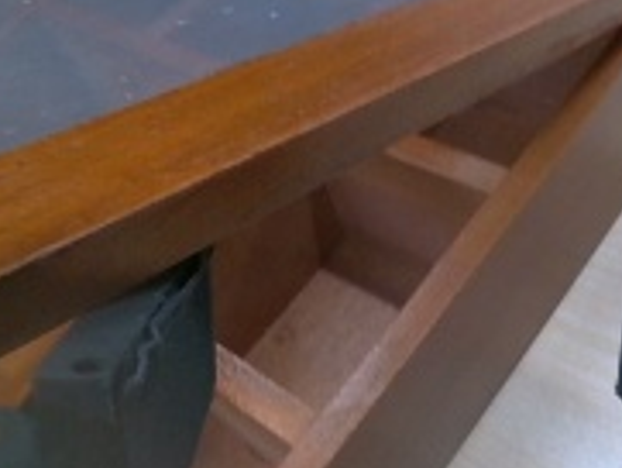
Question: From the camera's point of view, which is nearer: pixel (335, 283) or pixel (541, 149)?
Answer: pixel (541, 149)

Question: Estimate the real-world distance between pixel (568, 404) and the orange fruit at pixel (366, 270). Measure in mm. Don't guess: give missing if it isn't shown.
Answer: missing

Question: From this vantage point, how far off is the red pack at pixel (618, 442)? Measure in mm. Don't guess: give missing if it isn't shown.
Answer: missing

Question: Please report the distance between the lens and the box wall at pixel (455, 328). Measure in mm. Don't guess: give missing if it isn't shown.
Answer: 144 mm

